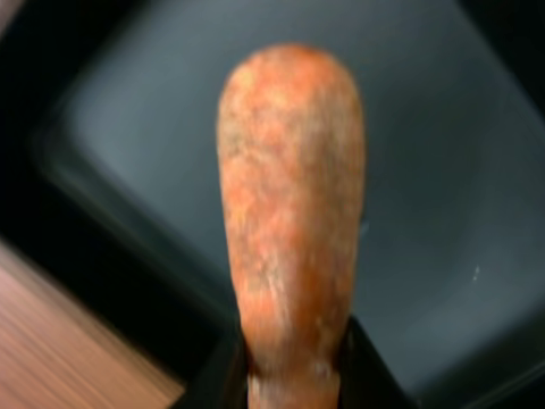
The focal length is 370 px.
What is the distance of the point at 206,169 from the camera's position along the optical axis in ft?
0.524

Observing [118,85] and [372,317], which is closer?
[118,85]

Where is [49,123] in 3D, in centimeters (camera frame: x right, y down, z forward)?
(-9.2, -3.4, 15.9)

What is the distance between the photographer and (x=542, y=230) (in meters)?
0.152

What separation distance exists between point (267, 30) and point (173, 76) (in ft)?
0.135

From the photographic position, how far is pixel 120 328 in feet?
0.617

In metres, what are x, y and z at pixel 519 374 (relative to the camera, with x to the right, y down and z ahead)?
(0.126, 0.087, 0.178)

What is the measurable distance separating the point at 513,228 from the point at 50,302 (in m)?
0.221

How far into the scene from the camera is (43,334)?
195mm

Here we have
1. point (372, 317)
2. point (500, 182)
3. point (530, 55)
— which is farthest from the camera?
point (372, 317)

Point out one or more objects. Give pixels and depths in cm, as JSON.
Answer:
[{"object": "black tray", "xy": [478, 227], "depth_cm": 15.5}, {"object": "carrot", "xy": [291, 194], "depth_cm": 7.1}]

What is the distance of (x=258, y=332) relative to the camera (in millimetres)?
73

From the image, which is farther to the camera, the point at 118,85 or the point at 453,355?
the point at 453,355

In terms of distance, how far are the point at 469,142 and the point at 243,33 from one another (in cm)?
9.9

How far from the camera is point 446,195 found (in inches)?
6.01

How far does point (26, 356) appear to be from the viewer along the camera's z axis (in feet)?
0.659

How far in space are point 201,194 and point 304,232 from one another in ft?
0.331

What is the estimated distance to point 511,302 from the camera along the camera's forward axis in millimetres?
166
